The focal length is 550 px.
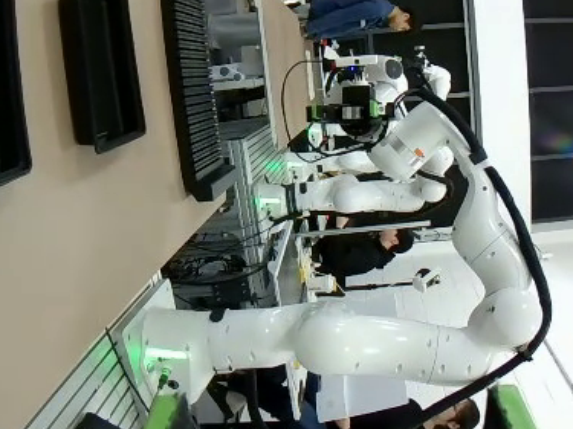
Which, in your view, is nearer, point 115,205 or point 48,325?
point 48,325

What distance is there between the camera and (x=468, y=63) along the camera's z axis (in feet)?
17.78

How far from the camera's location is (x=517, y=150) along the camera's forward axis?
547.5 cm

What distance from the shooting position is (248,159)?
6.531ft

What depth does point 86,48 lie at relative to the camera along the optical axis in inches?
21.20

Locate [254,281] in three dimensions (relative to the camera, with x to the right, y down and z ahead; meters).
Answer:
(-0.127, 0.261, 2.142)

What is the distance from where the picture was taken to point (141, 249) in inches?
28.37

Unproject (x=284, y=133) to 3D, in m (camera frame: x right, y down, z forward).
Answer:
(-0.008, -0.315, 2.133)

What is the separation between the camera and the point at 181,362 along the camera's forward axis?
969mm

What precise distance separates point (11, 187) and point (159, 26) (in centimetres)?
47.1

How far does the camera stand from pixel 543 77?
17.153 ft

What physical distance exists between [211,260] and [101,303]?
6.042ft

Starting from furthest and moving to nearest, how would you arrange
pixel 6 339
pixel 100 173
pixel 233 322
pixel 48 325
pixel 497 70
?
pixel 497 70 > pixel 233 322 > pixel 100 173 > pixel 48 325 > pixel 6 339

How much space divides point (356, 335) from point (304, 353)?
0.305 ft

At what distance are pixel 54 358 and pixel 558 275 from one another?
5.17 metres

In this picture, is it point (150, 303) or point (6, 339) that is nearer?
point (6, 339)

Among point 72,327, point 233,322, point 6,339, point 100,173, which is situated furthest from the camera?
point 233,322

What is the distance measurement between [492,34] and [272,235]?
420.5 cm

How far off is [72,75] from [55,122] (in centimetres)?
5.9

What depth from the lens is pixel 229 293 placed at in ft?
7.44

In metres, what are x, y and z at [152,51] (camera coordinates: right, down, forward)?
(-0.206, -0.246, 0.796)

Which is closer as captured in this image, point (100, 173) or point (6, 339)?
point (6, 339)

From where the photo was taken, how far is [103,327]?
23.37 inches
